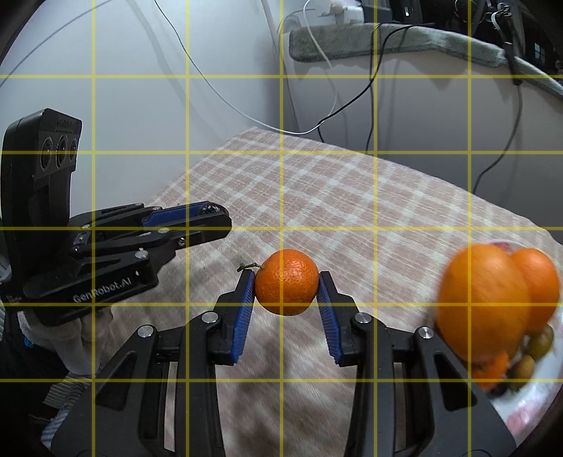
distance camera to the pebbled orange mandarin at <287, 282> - 4.0 inches
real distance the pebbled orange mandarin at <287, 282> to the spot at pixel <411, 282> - 5.0 inches
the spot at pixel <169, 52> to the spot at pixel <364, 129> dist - 16.7 inches
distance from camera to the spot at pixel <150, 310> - 7.5 inches
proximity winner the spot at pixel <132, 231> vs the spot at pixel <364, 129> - The spot at pixel <132, 231>
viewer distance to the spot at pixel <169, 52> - 9.8 inches
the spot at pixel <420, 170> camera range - 15.1 inches
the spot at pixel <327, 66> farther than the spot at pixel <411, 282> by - 8.0 inches
